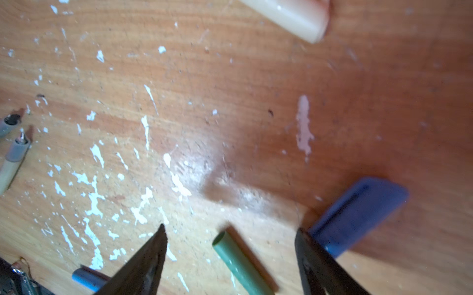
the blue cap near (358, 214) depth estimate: 8.0 centimeters.
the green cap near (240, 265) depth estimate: 10.8 centimeters.
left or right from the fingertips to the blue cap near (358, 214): Right.
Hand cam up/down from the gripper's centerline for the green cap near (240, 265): Down.
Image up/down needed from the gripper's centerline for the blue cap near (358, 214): Up.
